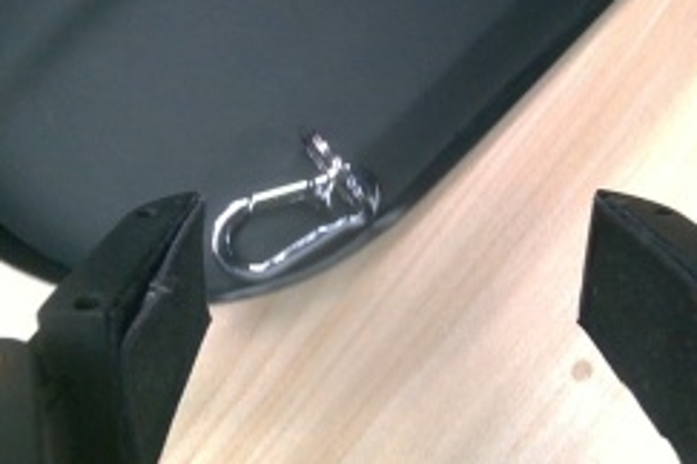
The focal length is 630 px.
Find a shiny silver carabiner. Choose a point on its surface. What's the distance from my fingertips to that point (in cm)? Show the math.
Where the fingertips would meet: at (388, 236), depth ≈ 11.4 cm
Shiny silver carabiner: at (342, 181), depth ≈ 17.8 cm
Ahead = object depth - fingertip depth = 17.8 - 11.4 = 6.4 cm
Right of the fingertips ≈ -0.8 cm
Down from the fingertips ≈ -1.1 cm
Distance = √(ahead² + right² + down²) = √(6.4² + (-0.8)² + (-1.1)²) = 6.5 cm
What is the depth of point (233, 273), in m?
0.17
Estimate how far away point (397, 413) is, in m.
0.18
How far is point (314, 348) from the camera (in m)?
0.17
